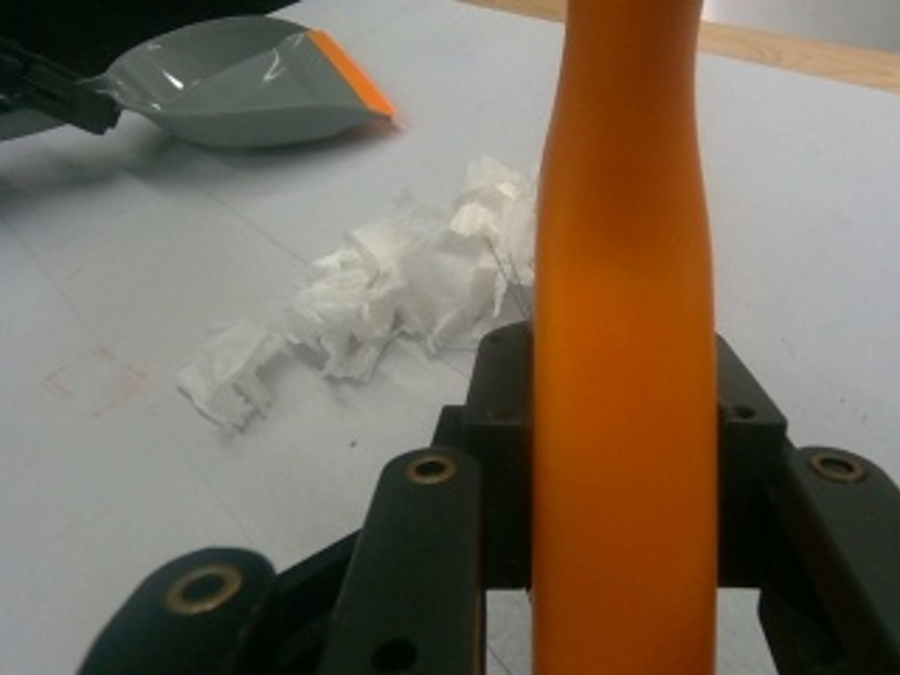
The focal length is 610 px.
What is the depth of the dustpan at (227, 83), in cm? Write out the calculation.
True size ≈ 15.7 cm
Edges: (109, 92), (364, 74)
Size in the image = sqrt((364 - 109)^2 + (92 - 74)^2) = 256 px
Distance = focal length * true size / size in the image = 610 * 15.7 / 256 = 37.4 cm
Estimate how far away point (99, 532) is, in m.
0.210
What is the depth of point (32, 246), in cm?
34.3
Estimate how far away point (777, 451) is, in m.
0.075
